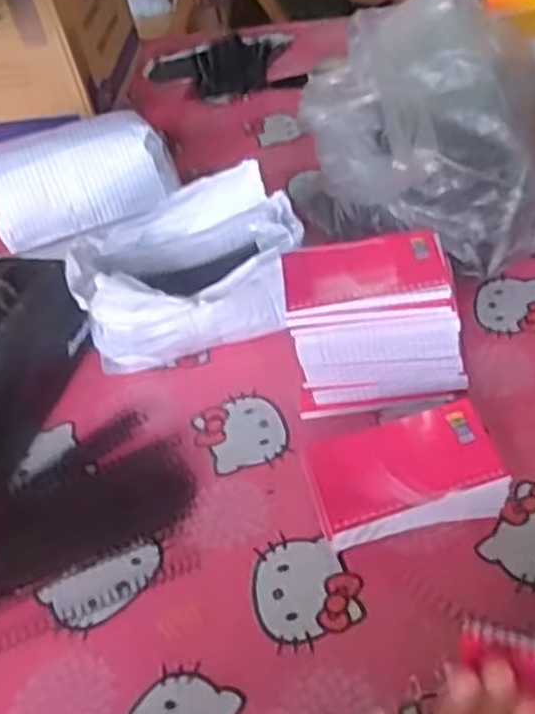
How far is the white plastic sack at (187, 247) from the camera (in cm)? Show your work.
Opposite edges: (88, 322), (302, 228)
True span ≈ 21.4 cm
Span in pixels = √((302 - 88)² + (322 - 228)²) = 234 px
Focal length ≈ 800 px
Distance = focal length · true span / span in pixels = 800 · 21.4 / 234 = 73.2 cm
